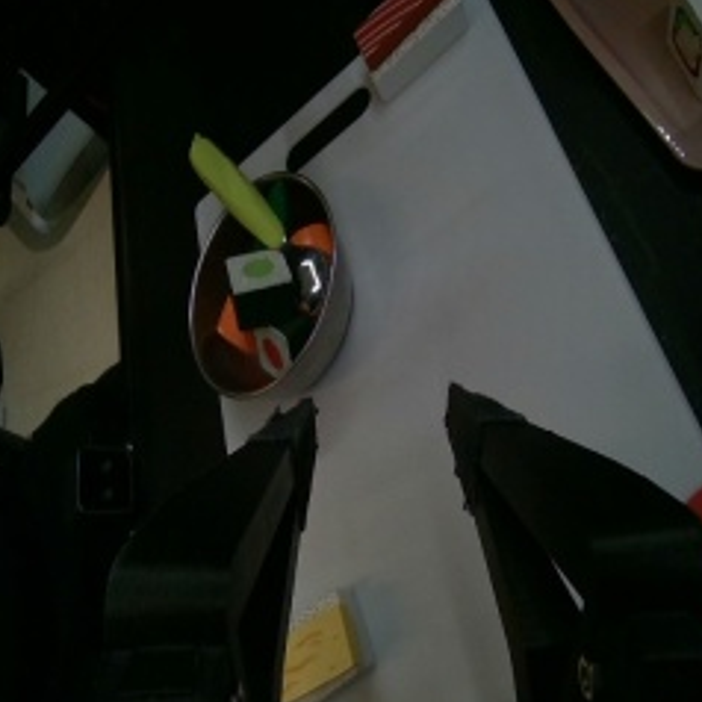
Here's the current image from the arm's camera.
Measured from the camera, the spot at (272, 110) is 15.7 inches away.
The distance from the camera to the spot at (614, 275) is 9.4 inches.
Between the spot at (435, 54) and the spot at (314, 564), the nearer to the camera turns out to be the spot at (314, 564).
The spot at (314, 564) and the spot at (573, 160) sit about 9.3 inches from each other.
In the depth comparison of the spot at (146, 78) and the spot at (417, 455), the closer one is the spot at (417, 455).
